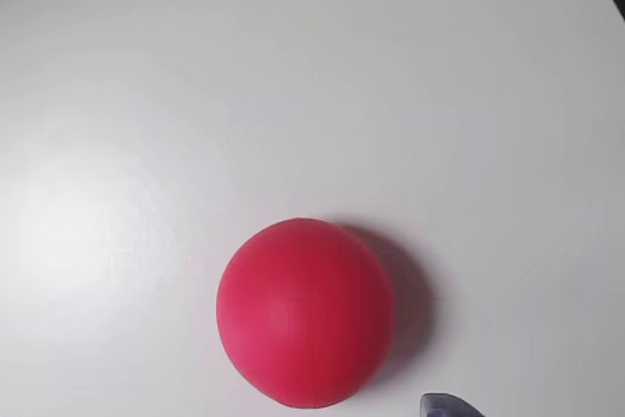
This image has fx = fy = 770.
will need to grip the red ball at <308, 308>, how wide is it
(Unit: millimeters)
It measures about 59 mm.
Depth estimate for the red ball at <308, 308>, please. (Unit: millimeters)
It's 232 mm away.
